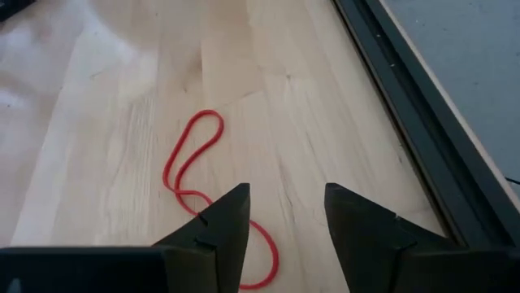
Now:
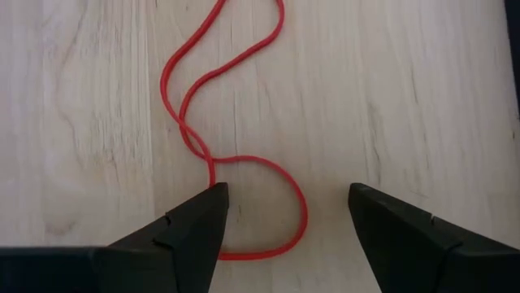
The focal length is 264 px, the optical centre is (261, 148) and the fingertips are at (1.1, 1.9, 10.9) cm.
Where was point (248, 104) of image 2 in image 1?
[202, 182]
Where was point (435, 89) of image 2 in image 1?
[327, 142]
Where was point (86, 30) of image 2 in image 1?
[123, 164]
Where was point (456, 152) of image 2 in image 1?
[353, 182]
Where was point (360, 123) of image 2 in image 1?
[275, 180]
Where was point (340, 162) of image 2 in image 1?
[263, 211]
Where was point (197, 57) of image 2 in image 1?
[176, 160]
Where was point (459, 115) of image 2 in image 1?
[349, 155]
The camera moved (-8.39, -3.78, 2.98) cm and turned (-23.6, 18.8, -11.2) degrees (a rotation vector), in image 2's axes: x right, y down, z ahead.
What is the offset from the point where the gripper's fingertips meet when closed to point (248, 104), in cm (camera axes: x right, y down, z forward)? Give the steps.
Match in image 1: (202, 182)
Lens distortion: small
Corrected for the turn = (202, 182) rotated by (23.6, -18.8, 11.2) degrees = (99, 43)
Parallax in x = 99 - 248 = -149 px
Pixels from centre = 99 - 261 = -162 px
Depth = (focal length * move right - pixels from centre * move ahead) / parallax = (264 * (-8.39) - (-162) * 2.98) / (-149) = (-2214.96 - (-482.76)) / (-149) = -1732.2 / (-149) = 11.6 cm
Right of the camera = (x - centre x) * depth / focal length = (248 - 261) * 11.6 / 264 = -0.6 cm
Down from the camera = (y - centre y) * depth / focal length = (104 - 148) * 11.6 / 264 = -1.9 cm
Offset = (right, down, depth) - fingertips = (-0.6, -1.9, 11.6) - (1.1, 1.9, 10.9) = (-1.7, -3.8, 0.7) cm
Between the fingers? no
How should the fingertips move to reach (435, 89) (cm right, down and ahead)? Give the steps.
Match in image 1: (327, 142)
Lens distortion: small
Corrected for the turn = (327, 142) rotated by (23.6, -18.8, 11.2) degrees = (252, 33)
Parallax in x = 252 - 435 = -183 px
Pixels from centre = 252 - 261 = -9 px
Depth = (focal length * move right - pixels from centre * move ahead) / parallax = (264 * (-8.39) - (-9) * 2.98) / (-183) = (-2214.96 - (-26.82)) / (-183) = -2188.14 / (-183) = 12.0 cm
Right of the camera: about 8.1 cm
Down from the camera: about -2.6 cm
Offset = (right, down, depth) - fingertips = (8.1, -2.6, 12.0) - (1.1, 1.9, 10.9) = (7.0, -4.5, 1.1) cm
Between the fingers? no
